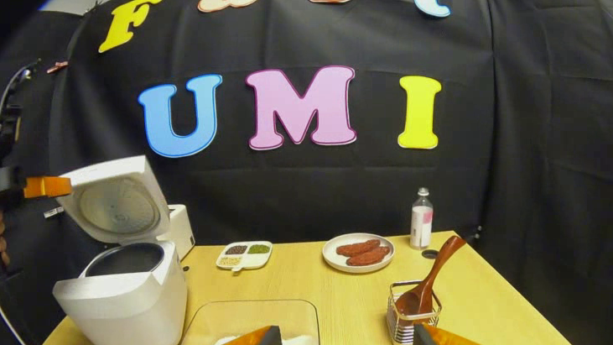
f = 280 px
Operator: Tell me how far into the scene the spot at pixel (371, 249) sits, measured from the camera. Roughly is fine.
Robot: ~0.72 metres
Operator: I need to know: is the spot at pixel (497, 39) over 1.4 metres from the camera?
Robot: No
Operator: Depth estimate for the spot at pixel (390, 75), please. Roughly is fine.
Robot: ~0.88 metres
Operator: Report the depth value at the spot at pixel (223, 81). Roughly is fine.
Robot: ~0.84 metres
